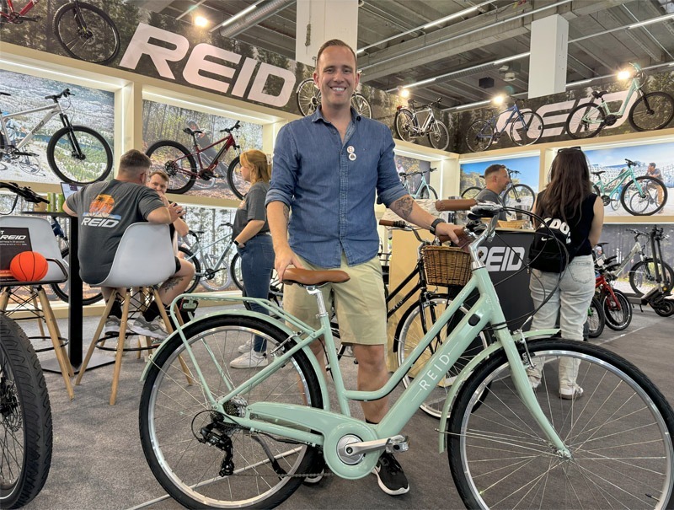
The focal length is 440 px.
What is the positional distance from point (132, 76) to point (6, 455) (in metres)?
4.54

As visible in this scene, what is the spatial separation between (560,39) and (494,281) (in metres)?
6.01

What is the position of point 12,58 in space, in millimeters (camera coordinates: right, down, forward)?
(-3238, -1957, 4406)

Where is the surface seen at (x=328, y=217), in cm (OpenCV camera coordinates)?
(-3, -14, 162)

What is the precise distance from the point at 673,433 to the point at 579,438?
875mm

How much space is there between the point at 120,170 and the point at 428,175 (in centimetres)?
752

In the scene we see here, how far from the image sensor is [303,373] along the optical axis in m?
1.45

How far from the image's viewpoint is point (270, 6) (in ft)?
22.8

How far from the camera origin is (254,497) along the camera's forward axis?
150 cm

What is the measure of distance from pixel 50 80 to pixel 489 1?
629cm

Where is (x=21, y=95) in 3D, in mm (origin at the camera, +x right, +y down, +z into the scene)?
(-3530, -1782, 4945)

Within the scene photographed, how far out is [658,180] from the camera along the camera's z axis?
7070 mm

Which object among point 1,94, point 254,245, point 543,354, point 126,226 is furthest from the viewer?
point 1,94

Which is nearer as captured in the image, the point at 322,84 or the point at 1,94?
the point at 322,84

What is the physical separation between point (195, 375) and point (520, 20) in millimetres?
7793

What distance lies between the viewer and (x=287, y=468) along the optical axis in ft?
5.01

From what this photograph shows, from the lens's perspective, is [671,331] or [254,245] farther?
[671,331]

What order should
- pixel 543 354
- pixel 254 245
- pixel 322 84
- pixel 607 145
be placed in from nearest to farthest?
pixel 543 354 < pixel 322 84 < pixel 254 245 < pixel 607 145

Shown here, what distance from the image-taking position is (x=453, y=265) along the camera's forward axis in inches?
89.7

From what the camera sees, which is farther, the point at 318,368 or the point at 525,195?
the point at 525,195

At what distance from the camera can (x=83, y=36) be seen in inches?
197

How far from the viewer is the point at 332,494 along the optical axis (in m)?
1.66

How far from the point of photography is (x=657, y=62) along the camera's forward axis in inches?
360
